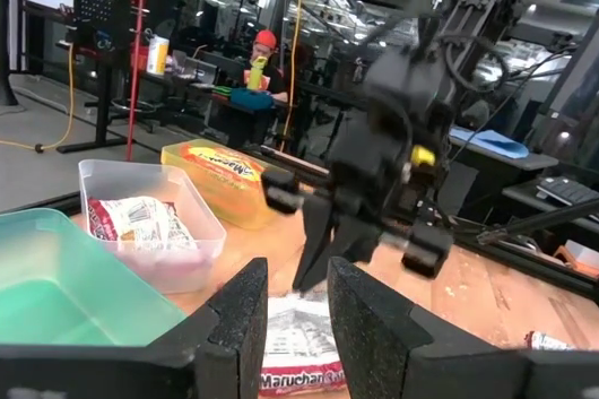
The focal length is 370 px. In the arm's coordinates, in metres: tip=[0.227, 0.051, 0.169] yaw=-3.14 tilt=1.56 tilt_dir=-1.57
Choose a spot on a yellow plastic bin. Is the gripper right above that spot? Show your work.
Yellow plastic bin: pixel (225, 171)
Going straight down, the gripper lands: below the image
Gap right in the image ≈ -0.038 m
Gap up in the image ≈ 0.407 m
Image right, in the arm's axes = (cos(yaw), sin(yaw)) = (cos(-3.14), sin(-3.14)) = (-1.000, -0.002)
Image up, in the arm's axes = (-sin(yaw), cos(yaw)) = (0.002, -1.000)
Move = gap right * image right + gap up * image up = -0.038 * (-1.000, -0.002) + 0.407 * (0.002, -1.000) = (0.039, -0.407) m
Goal = tip + move = (0.227, 0.051) + (0.039, -0.407) = (0.266, -0.356) m
Length of the move = sqrt(0.039^2 + (-0.407)^2) = 0.409 m
Lined up (within 0.02 m)? 0.409 >= 0.02, so no
